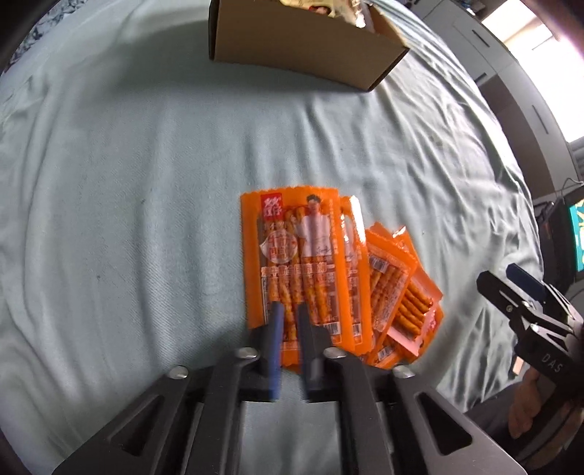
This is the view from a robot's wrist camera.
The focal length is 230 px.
Tell me whether the surface at 238,223 is closer to the camera than the surface at 315,343. Return a boolean. -> False
Where along the depth axis is the surface at 293,199, counting from the camera, in millimeters? Leave out the unit. -> 135
Identify the one closer to the camera: the surface at 227,429 or the surface at 215,335. -> surface at 227,429
which of the surface at 379,166 and the surface at 415,97 does the camera see from farther away -> surface at 415,97
